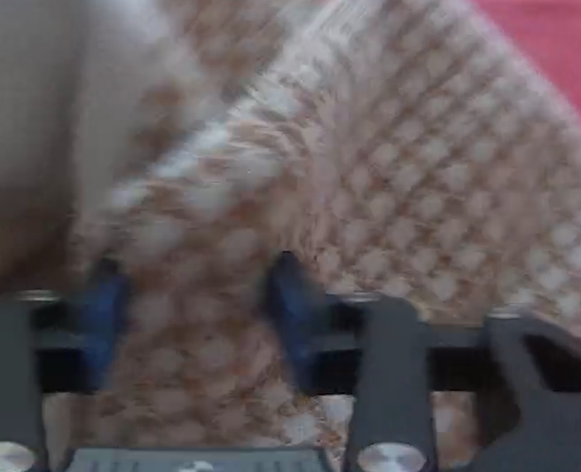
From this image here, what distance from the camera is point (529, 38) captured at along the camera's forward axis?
0.380 metres

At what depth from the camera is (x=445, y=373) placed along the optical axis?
93 mm

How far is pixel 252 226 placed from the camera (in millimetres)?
122

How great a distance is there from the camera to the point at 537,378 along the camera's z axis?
77 millimetres

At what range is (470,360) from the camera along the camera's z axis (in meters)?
0.091

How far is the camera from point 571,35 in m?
0.387

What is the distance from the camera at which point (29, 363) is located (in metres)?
0.077

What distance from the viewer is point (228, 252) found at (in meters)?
0.122
